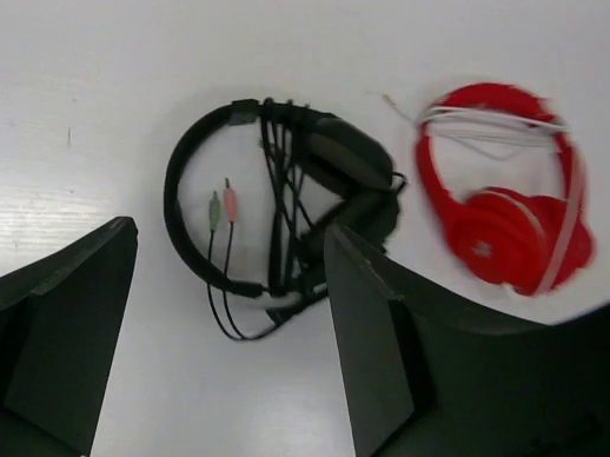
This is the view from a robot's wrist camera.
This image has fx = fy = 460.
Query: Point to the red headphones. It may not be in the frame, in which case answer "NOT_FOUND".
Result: (505, 204)
